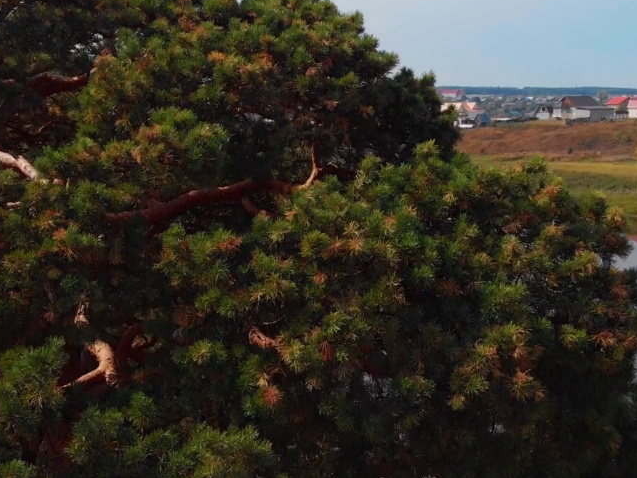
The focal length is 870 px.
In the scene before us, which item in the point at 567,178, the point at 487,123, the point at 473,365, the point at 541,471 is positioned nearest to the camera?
the point at 473,365

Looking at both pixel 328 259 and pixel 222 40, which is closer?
pixel 328 259

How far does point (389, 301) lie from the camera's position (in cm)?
450

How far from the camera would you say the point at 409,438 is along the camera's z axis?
16.1 feet

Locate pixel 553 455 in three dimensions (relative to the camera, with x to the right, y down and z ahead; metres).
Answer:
(1.39, 1.28, 5.22)

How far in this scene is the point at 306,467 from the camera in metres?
5.02

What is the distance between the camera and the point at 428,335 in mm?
4686

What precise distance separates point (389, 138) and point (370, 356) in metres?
2.07

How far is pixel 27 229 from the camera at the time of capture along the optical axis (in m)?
4.59

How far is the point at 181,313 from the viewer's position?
480cm

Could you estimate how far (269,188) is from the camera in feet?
19.1

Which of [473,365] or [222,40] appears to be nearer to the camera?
[473,365]

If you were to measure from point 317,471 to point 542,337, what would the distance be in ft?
4.85

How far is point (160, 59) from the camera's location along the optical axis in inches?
217

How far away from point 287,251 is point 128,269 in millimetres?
914

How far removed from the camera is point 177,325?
4.89 m

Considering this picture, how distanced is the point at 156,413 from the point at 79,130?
2072 mm

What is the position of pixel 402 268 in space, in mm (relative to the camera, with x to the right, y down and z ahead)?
(459, 160, 4766)

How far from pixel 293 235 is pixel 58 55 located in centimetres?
285

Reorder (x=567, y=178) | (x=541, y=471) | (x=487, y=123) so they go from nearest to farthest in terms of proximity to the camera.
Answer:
(x=541, y=471) → (x=567, y=178) → (x=487, y=123)

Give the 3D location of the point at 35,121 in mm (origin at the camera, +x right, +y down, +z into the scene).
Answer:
(-2346, -975, 7132)

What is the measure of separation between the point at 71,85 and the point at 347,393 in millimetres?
3348
